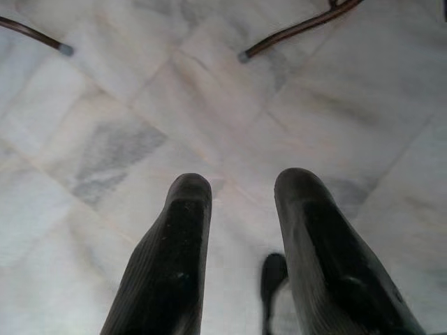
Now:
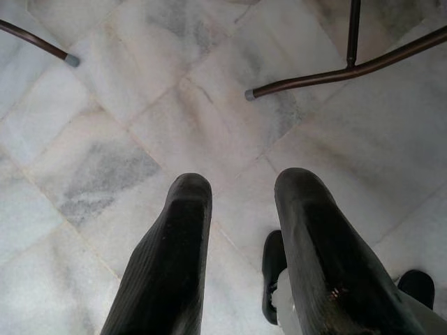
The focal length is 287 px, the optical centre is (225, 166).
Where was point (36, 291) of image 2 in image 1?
[60, 275]
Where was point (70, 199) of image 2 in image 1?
[82, 180]
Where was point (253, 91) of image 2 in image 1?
[245, 52]
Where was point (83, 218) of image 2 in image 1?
[98, 196]
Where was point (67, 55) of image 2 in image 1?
[60, 44]
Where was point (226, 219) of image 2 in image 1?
[238, 175]
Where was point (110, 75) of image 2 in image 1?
[105, 59]
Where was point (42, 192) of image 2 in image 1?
[53, 178]
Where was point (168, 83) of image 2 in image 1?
[163, 58]
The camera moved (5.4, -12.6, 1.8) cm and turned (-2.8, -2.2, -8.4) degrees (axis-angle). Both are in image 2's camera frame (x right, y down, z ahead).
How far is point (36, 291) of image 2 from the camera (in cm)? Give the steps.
Same point in image 1: (60, 275)
Lens distortion: small
Without the rotation = (60, 275) rotated by (2.8, 2.2, 8.4) degrees = (64, 234)
Parallax in y = 234 - 291 = -57 px
Pixels from centre = 234 - 166 = 68 px
Depth = (focal length * move down - pixels from centre * move ahead) / parallax = (287 * (-12.6) - 68 * 1.8) / (-57) = (-3616.2 - 122.4) / (-57) = -3738.6 / (-57) = 65.6 cm
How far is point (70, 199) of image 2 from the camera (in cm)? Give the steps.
Same point in image 1: (82, 180)
Lens distortion: small
Without the rotation = (82, 180) rotated by (2.8, 2.2, 8.4) degrees = (96, 146)
Parallax in y = 146 - 199 = -53 px
Pixels from centre = 146 - 166 = -20 px
Depth = (focal length * move down - pixels from centre * move ahead) / parallax = (287 * (-12.6) - (-20) * 1.8) / (-53) = (-3616.2 - (-36)) / (-53) = -3580.2 / (-53) = 67.6 cm
